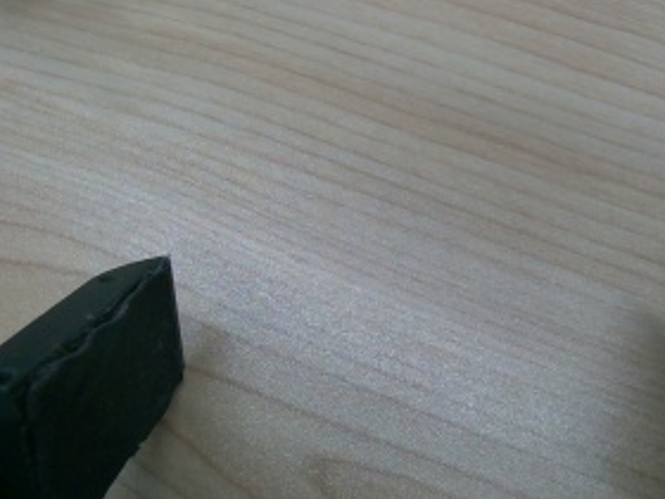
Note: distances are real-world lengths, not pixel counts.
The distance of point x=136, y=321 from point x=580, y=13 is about thirteen centimetres.
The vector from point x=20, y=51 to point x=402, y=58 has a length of ten centimetres.
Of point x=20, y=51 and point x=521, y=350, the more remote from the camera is point x=20, y=51.
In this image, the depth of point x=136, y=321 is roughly eight centimetres.
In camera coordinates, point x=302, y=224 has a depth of eleven centimetres.
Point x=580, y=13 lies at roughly thirteen centimetres from the camera.
